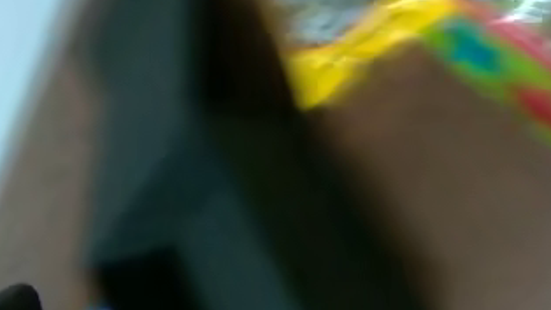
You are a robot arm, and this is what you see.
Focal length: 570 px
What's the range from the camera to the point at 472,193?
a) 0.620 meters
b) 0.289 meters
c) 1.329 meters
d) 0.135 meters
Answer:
b
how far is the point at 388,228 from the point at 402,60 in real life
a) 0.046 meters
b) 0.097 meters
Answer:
b
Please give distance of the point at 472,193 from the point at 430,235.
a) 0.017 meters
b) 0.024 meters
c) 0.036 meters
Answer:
c
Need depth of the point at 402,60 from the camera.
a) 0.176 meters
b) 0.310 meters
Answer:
b
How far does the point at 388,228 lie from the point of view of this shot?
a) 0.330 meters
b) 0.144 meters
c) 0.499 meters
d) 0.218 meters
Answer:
a
